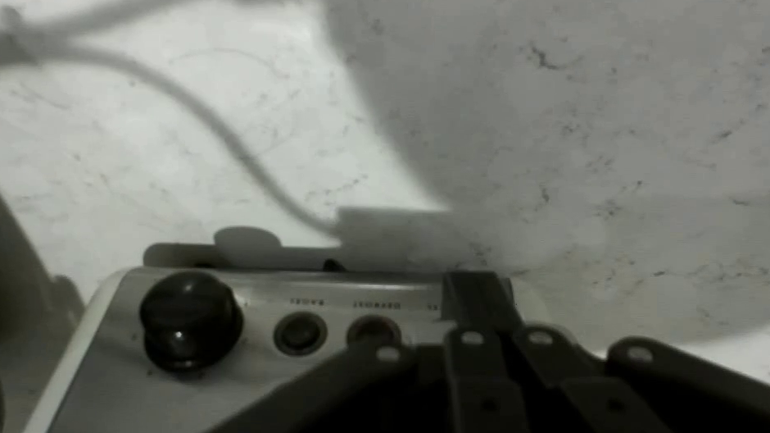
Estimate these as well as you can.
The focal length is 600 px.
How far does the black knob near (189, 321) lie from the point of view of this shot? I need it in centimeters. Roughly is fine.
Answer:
17 centimeters
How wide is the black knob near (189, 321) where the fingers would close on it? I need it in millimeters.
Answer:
28 millimeters
